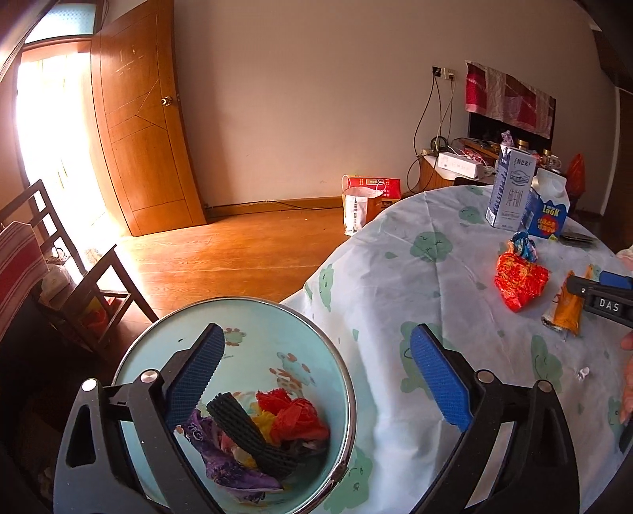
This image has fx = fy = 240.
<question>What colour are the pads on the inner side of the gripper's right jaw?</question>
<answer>The pad on the right jaw is blue.</answer>
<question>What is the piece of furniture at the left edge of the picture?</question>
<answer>It is a wooden chair with a slatted back.</answer>
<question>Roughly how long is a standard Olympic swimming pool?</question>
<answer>An Olympic swimming pool is 50 metres long.</answer>
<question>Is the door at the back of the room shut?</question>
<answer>No, the door is standing open.</answer>
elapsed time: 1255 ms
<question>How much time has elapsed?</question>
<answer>1255 ms</answer>
<question>I'd like the distance from the camera to point (190,387). Roughly is fine.</question>
<answer>72 mm</answer>
<question>Let me know the depth of the pale blue bin seen at (277,340). Roughly is fine.</question>
<answer>264 mm</answer>
